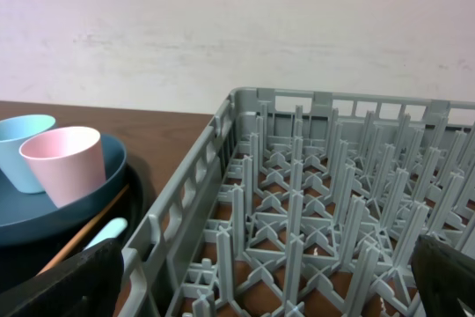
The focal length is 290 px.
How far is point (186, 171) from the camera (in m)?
0.239
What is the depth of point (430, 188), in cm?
37.4
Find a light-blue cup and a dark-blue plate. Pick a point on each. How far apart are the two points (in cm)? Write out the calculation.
Light-blue cup: pixel (12, 130), depth ≈ 35.4 cm
Dark-blue plate: pixel (30, 221), depth ≈ 26.8 cm
Offset across the image ≈ 13.3 cm
Depth offset = 35.4 - 26.8 = 8.6 cm
Total distance = √(offset across the image² + depth offset²) = √(13.3² + 8.6²) = 15.8 cm
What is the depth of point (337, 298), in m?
0.247
